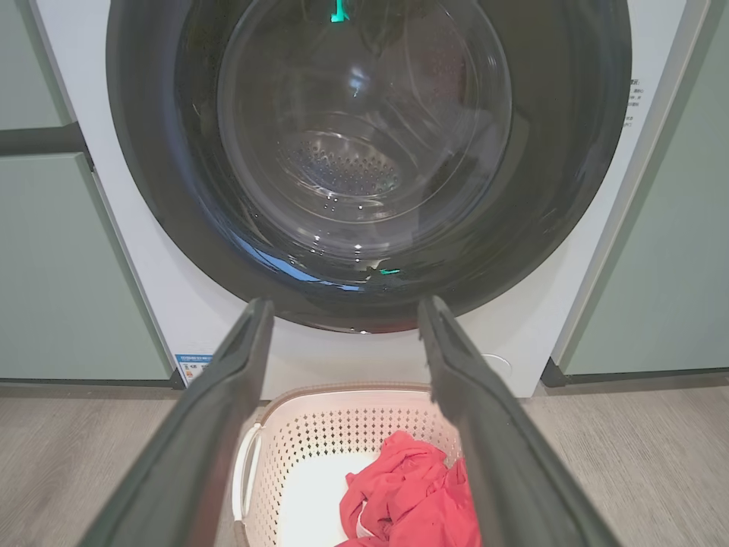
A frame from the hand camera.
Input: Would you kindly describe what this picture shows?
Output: A gripper's two fingers reach toward a perforated laundry basket holding red fabric, in front of a white front-loading machine with a large dark round door.
Input: Could you estimate how far the spot at 674,78 is from the camera? Measure in cm. Answer in a sentence.
Output: Looking through the camera, the spot at 674,78 is about 36.6 cm away.
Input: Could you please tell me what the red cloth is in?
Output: A pale pink basket.
Input: how far away is the spot at 490,381 from the spot at 179,70
Measure in cm. Answer in a sentence.
Output: The real-world distance between the spot at 179,70 and the spot at 490,381 is approximately 39.2 cm.
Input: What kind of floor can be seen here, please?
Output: The floor has a light greyish-brown, wood-look finish.
Input: What distance separates the spot at 52,527 from the spot at 359,336? Measure in cm. Answer in a sentence.
Output: A straight line from the spot at 52,527 to the spot at 359,336 would be 53.4 cm long.
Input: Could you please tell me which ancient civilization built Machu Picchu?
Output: Machu Picchu was built by the Inca in the fifteenth century.
Input: distance the spot at 674,78 and the door at 366,152
Measure in cm. Answer in a sentence.
Output: From the spot at 674,78 to the door at 366,152 it is 32.3 cm.
